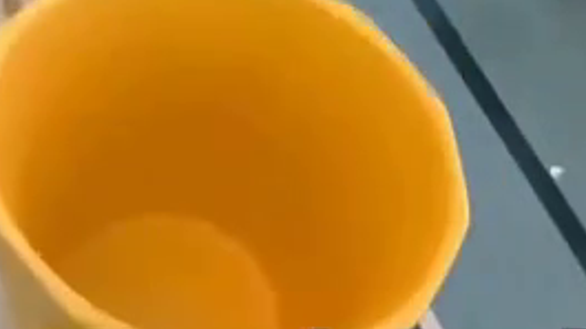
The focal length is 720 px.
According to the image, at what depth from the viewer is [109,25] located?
0.447 feet

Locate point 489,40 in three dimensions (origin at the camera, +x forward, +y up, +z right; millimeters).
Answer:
(1770, 309, 495)

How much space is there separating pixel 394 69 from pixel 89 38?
56 millimetres

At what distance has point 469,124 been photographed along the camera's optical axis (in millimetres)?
1592

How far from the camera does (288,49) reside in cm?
14.7

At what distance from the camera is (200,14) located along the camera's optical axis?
14.3cm

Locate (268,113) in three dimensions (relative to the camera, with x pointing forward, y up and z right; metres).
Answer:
(0.158, 0.011, -0.005)

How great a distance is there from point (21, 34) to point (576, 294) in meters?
1.472

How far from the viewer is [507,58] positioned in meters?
1.754

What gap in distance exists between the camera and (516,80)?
5.640 ft

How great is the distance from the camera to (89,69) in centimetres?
13.9

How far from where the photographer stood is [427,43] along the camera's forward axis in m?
1.713

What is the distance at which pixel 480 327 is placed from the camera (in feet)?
4.287

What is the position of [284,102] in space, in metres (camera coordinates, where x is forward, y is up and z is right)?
(0.155, 0.013, -0.001)
